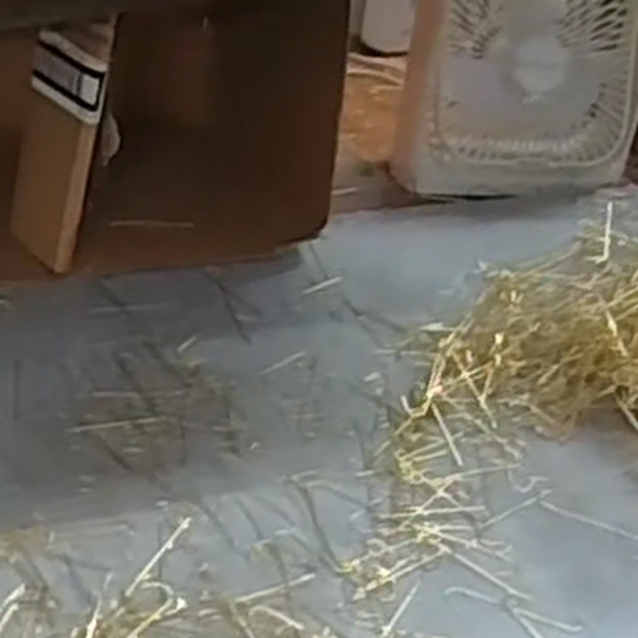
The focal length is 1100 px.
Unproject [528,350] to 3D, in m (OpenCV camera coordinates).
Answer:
(0.125, 0.019, 0.659)

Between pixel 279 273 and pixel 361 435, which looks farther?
pixel 279 273

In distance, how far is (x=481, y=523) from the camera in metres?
0.558

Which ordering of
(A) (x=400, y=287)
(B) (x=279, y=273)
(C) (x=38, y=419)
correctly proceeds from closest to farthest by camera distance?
(C) (x=38, y=419)
(B) (x=279, y=273)
(A) (x=400, y=287)

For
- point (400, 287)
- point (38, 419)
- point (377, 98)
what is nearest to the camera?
point (38, 419)

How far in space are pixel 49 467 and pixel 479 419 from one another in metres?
0.236

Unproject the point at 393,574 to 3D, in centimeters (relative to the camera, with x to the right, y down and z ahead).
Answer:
(3.5, 12.0, 52.4)

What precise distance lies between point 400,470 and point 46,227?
0.898 feet

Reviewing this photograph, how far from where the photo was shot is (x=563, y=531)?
56.3cm

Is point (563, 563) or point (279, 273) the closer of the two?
point (563, 563)

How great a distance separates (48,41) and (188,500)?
294 millimetres

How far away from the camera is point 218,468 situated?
0.566 m

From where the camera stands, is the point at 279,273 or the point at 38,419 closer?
the point at 38,419

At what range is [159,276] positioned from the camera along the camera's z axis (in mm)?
709

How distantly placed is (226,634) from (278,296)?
270 mm

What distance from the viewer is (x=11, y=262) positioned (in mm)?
704

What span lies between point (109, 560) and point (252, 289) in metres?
0.246

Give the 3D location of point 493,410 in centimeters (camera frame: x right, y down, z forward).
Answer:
(10.0, 5.2, 63.1)

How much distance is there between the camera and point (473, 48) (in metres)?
0.875

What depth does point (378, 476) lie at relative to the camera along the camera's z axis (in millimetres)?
578

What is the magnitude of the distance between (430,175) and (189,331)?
303 millimetres

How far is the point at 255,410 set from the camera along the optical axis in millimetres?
609

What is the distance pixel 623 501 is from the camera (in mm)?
589
